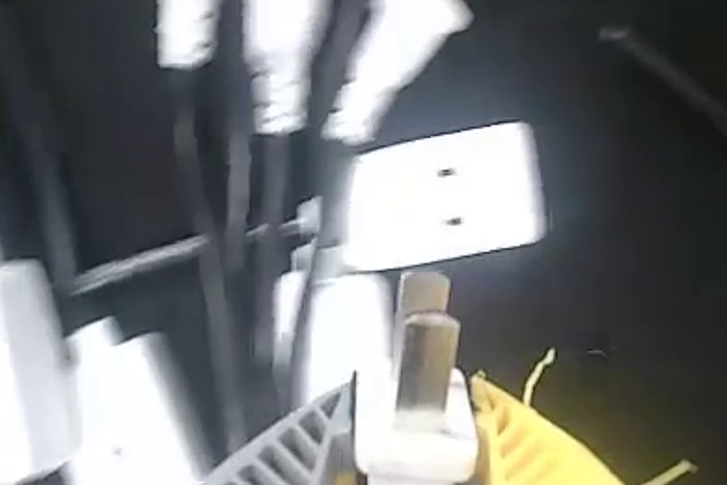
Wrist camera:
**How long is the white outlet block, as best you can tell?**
about 5.2 cm

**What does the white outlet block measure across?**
about 3.1 cm

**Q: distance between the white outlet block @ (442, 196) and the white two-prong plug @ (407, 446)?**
about 10.7 cm

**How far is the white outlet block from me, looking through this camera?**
about 21.2 cm

